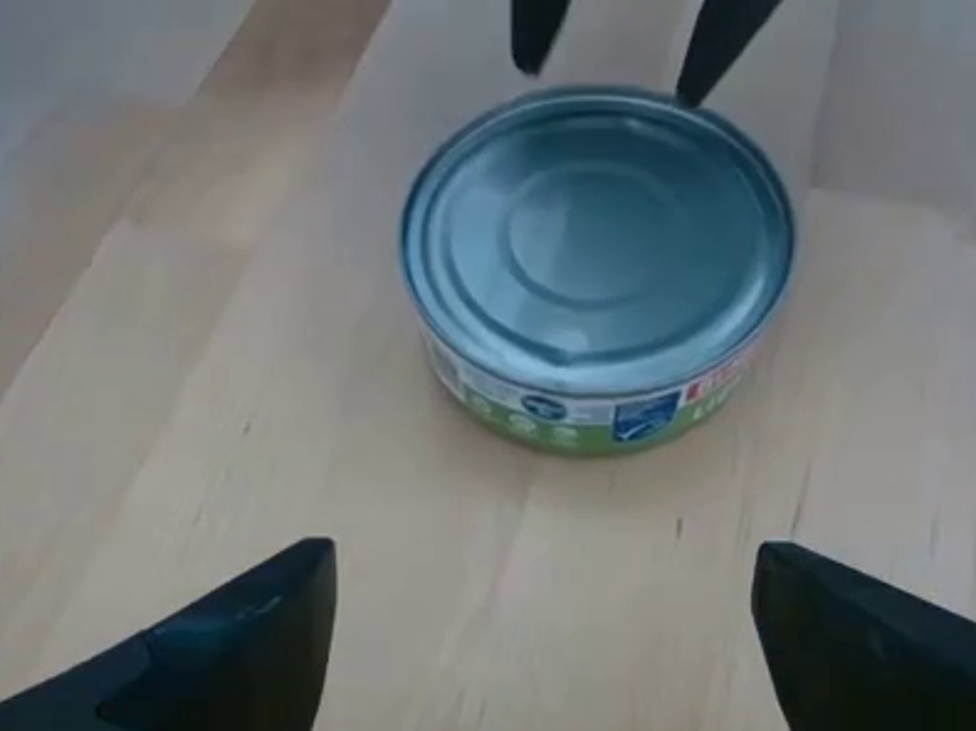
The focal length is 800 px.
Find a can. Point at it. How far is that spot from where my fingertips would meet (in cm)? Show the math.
Where the fingertips would meet: at (528, 582), depth ≈ 11.0 cm
Can: at (599, 211), depth ≈ 17.7 cm
Ahead = object depth - fingertip depth = 17.7 - 11.0 = 6.7 cm
Right of the fingertips ≈ 2.2 cm
Down from the fingertips ≈ -7.0 cm
Straight-line distance = sqrt(ahead^2 + right^2 + down^2) = sqrt(6.7^2 + 2.2^2 + (-7.0)^2) = 9.9 cm
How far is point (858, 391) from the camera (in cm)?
18.6
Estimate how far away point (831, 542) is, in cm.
17.1
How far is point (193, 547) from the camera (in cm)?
18.4
